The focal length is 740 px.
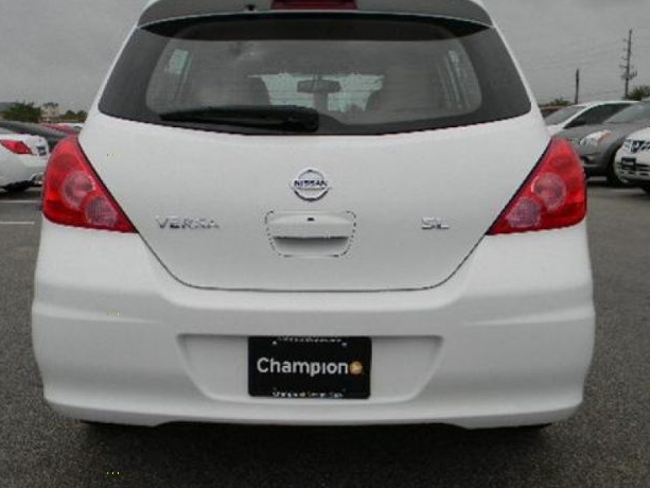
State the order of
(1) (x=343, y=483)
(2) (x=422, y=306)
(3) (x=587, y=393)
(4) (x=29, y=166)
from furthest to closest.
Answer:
(4) (x=29, y=166) > (3) (x=587, y=393) > (1) (x=343, y=483) > (2) (x=422, y=306)

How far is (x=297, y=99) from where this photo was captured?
2.20 meters

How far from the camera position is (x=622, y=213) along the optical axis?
9.54 m

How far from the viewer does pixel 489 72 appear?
2.26 m

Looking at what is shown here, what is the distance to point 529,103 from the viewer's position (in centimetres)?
225

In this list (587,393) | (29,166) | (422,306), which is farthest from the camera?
(29,166)

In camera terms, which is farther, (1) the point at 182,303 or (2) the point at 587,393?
(2) the point at 587,393

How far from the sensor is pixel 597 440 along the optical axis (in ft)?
9.13

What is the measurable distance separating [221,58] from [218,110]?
0.89 ft

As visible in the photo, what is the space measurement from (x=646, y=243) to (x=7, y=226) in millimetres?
7156

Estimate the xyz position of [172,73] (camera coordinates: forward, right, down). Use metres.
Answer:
(2.28, -0.47, -0.52)

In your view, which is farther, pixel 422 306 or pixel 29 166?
pixel 29 166

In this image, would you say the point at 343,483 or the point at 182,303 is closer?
the point at 182,303

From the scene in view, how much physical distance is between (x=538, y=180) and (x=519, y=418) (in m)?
0.68

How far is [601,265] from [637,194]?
6.54 meters

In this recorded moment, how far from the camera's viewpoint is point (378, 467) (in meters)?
2.56

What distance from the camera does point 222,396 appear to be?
2044 millimetres

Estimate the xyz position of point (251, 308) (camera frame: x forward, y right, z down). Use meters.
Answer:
(2.00, -0.20, 0.17)

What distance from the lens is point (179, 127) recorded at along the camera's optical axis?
210 centimetres

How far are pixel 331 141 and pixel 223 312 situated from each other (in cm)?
55

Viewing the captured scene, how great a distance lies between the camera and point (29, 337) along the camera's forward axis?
4071mm

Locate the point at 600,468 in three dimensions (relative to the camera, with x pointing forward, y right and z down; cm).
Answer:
(256, 96, 78)

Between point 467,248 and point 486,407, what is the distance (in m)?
0.45
